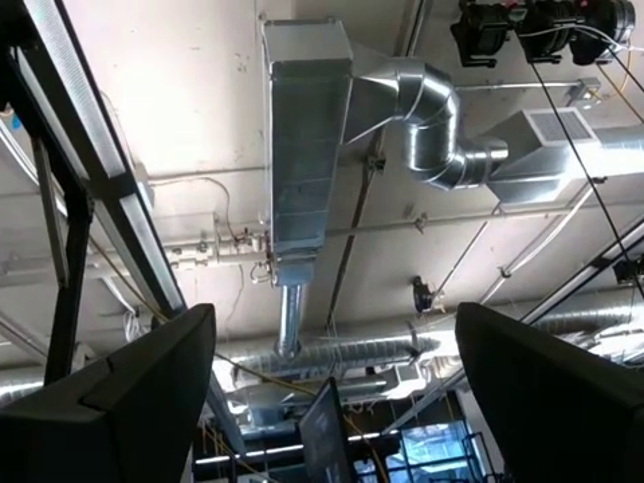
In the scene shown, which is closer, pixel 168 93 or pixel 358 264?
pixel 168 93

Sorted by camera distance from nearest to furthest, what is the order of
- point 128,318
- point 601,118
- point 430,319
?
point 601,118
point 128,318
point 430,319

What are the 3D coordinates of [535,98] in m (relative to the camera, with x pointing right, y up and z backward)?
(1.144, 0.765, -2.381)

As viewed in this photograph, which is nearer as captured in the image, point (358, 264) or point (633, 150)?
point (633, 150)

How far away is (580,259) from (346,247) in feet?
7.329

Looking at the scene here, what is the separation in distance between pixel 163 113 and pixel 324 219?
99.5 centimetres

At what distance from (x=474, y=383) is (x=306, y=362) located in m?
4.180

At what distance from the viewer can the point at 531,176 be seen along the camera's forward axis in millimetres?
2362

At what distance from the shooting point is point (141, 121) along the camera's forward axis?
2.014 meters

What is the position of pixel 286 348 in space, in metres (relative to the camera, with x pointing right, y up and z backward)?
(-0.329, -0.975, -3.946)

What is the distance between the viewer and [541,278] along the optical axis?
4.179 meters

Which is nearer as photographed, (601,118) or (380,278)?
(601,118)

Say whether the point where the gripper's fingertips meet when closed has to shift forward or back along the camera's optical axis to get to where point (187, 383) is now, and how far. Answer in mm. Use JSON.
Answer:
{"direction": "back", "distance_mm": 26}

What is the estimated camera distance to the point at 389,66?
1.809m

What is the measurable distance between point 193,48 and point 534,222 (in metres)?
2.799

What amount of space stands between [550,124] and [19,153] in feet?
8.772

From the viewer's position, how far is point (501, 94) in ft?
7.619

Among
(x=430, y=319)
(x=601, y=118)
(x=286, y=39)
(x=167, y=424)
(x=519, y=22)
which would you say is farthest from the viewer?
(x=430, y=319)

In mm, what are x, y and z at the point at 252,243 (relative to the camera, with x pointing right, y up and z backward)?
(-474, -15, -2938)

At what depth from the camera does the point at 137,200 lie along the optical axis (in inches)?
65.99

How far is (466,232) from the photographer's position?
11.198 ft

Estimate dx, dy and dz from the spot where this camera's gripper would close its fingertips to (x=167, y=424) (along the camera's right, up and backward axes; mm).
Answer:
(-32, -14, 34)

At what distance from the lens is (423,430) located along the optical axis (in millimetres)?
5440

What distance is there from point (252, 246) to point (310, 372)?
1.780 m

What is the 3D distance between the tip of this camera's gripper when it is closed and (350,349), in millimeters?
4221

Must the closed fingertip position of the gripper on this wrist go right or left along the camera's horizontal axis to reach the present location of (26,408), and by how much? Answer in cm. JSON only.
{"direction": "left", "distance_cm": 4.3}

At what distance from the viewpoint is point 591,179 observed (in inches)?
91.92
